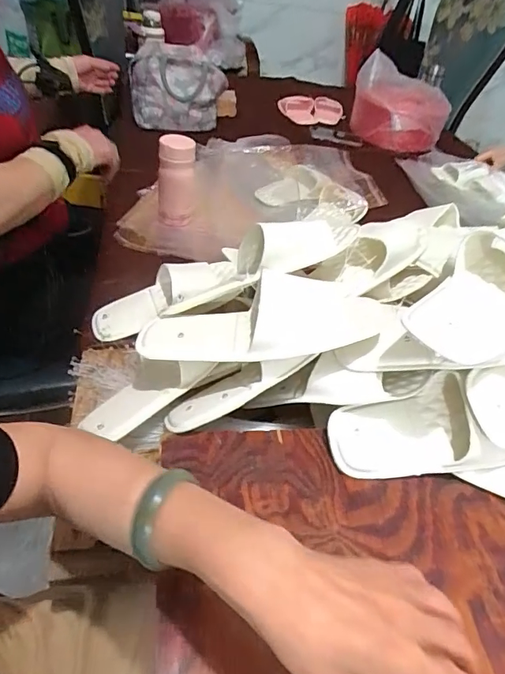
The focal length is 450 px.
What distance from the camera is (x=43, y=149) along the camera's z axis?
0.643m

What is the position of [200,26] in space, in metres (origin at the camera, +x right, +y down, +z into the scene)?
(-0.244, -1.466, 2.144)

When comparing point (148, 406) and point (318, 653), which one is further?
point (148, 406)

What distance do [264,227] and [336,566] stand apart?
14.40 inches

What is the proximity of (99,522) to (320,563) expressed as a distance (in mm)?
157

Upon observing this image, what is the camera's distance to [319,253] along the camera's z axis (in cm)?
53.5

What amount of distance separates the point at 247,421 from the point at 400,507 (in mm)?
195

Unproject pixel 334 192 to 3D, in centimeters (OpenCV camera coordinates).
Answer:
(18.9, -33.3, 105.0)

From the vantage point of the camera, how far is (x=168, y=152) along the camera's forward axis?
0.799 m

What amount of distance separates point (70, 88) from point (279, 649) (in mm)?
1122

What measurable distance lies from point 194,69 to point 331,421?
43.03 inches

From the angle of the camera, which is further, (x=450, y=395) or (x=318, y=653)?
(x=450, y=395)

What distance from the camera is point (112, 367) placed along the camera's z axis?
0.582 metres

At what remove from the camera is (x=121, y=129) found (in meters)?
1.211

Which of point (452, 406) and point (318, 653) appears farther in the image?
point (452, 406)

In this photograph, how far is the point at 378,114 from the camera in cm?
140.1

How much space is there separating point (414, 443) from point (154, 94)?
1122mm

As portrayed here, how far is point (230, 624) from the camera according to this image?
35.1 centimetres

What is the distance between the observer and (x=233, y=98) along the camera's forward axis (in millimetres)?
1414

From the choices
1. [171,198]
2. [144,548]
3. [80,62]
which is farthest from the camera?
[80,62]

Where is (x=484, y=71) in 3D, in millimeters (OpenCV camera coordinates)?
(901, -1029, 1760)

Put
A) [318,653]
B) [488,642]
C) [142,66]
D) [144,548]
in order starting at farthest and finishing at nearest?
[142,66]
[488,642]
[144,548]
[318,653]

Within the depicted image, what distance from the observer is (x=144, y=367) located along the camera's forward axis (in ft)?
1.861
